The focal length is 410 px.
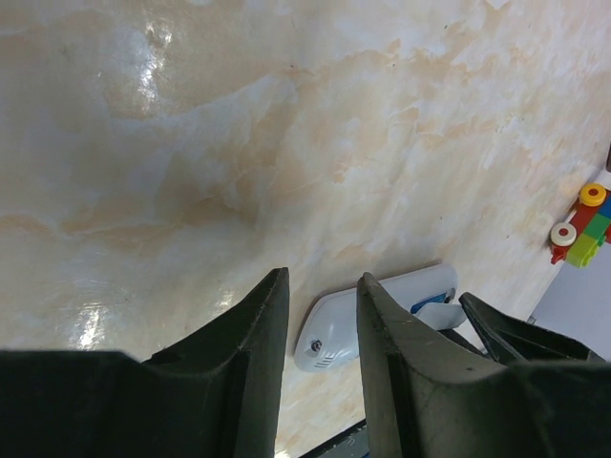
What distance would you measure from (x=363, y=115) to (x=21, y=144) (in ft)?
0.37

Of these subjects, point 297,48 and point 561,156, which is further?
point 561,156

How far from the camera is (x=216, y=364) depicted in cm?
7.0

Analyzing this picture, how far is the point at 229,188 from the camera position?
13.5cm

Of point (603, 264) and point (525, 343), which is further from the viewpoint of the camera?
point (603, 264)

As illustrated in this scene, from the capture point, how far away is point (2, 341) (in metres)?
0.11

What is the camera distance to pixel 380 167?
0.19m

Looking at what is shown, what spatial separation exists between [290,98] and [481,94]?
0.431 feet

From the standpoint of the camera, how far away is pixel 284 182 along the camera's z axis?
0.15 m

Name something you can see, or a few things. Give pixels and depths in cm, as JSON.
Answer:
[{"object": "toy block train", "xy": [602, 212], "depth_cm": 49.3}]

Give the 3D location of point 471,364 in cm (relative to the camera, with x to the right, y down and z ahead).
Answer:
(2.8, 2.3, 6.9)

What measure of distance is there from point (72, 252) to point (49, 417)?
9.0 cm

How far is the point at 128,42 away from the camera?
9.4cm

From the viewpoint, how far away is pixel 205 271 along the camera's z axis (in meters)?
0.15

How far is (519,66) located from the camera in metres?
0.23

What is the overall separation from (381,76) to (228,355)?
12.2 centimetres

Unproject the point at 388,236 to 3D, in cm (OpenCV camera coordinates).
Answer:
(4.5, 0.4, 22.3)

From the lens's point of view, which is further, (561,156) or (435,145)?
(561,156)
